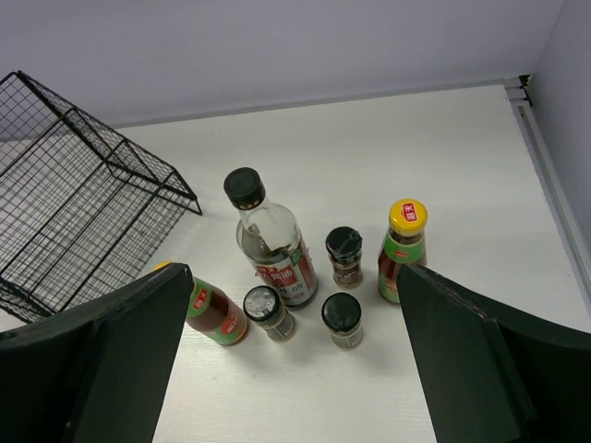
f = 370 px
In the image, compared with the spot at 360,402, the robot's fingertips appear higher.
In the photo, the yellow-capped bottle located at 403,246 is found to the right of the gripper.
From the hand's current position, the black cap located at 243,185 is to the left.
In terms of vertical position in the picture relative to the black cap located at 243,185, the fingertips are further down.
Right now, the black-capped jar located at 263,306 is 0.256 m from the gripper tips.
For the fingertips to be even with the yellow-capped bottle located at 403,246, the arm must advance 0.125 m.
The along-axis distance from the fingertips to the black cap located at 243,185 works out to 0.135 m.
